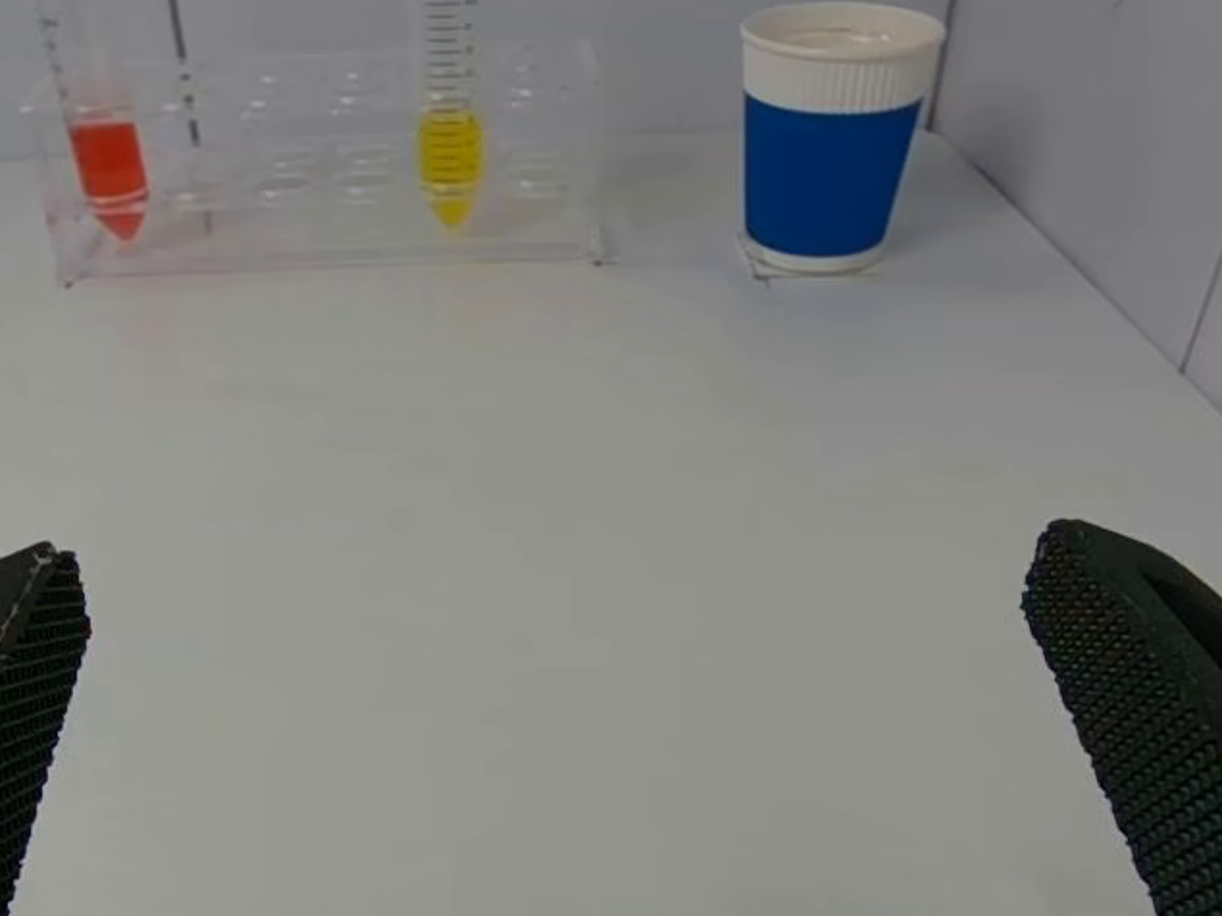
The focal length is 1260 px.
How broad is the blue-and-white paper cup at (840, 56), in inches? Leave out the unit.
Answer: 2.5
